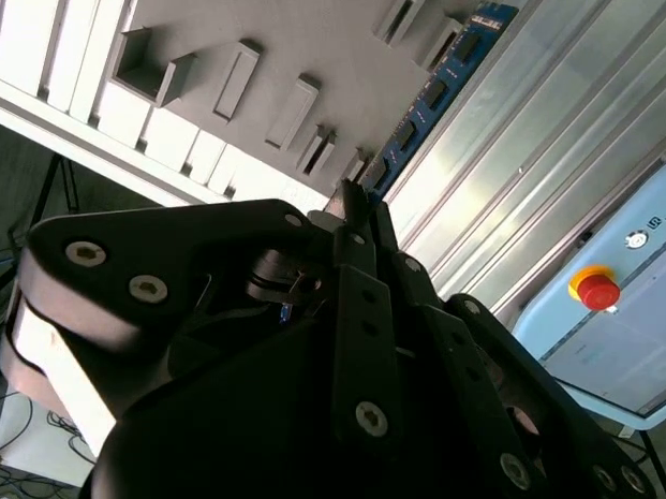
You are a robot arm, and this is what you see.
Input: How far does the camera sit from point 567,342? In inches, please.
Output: Point 567,342 sits about 15.7in away.
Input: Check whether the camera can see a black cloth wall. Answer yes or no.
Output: No
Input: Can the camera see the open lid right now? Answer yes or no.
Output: No
